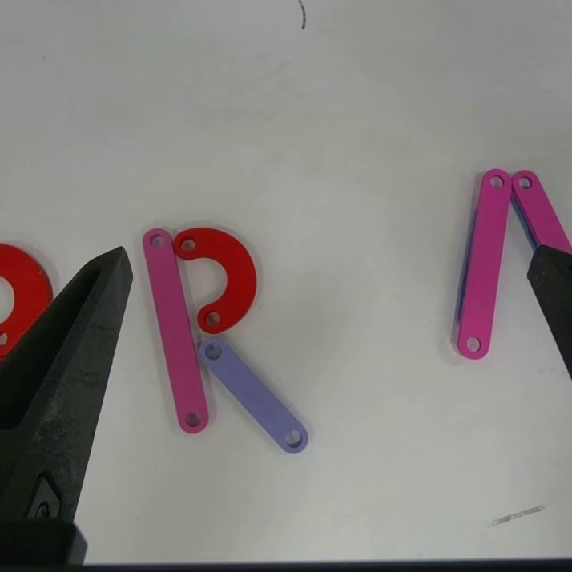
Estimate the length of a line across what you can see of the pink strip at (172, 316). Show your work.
Real size ≈ 13.1 cm
Edges: (155, 228), (196, 432)
Apparent size = √((196 − 155)² + (432 − 228)²) = 208 px
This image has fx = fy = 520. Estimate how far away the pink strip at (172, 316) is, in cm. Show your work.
Depth = focal length × real size / apparent size = 520 × 13.1 / 208 = 32.8 cm
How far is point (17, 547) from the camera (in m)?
0.059
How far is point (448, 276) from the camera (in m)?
0.347
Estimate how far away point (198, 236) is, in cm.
33.9
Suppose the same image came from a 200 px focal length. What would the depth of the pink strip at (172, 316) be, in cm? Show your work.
Depth = focal length × real size / apparent size = 200 × 13.1 / 208 = 12.6 cm
